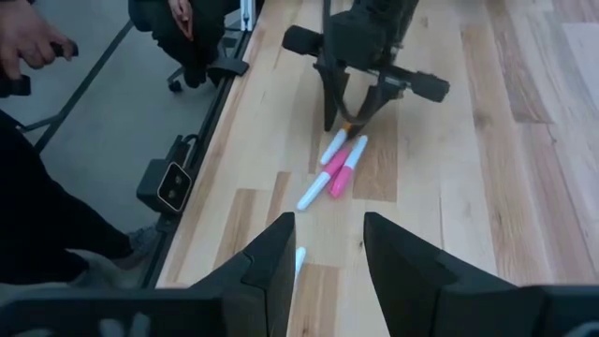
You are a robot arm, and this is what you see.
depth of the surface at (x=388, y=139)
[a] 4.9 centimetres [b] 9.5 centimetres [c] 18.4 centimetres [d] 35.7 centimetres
[d]
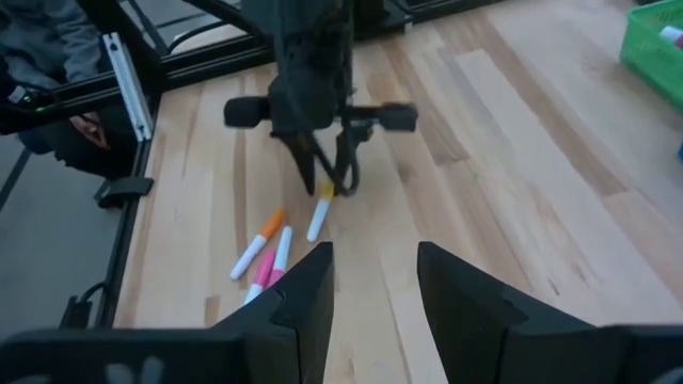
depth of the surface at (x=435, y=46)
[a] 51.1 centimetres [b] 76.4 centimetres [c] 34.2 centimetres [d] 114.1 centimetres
[a]
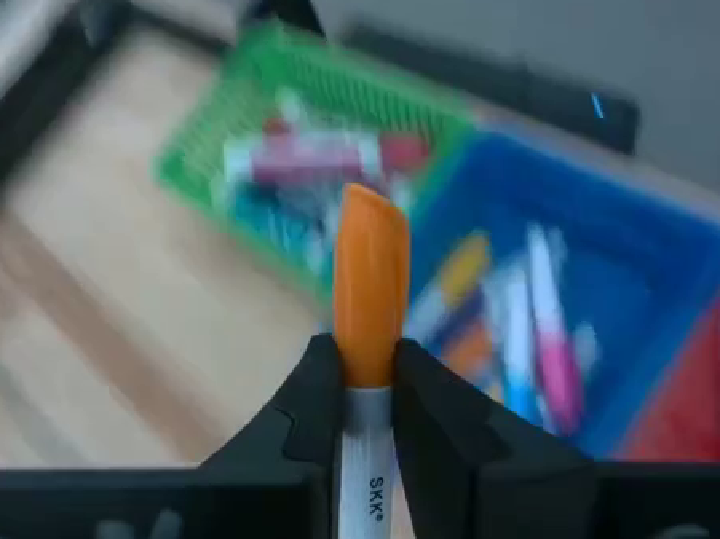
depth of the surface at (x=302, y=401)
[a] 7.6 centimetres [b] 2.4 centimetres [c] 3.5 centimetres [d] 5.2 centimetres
[a]
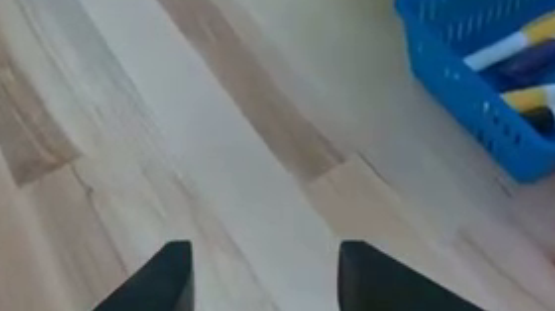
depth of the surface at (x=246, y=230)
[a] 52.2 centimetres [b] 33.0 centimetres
[b]
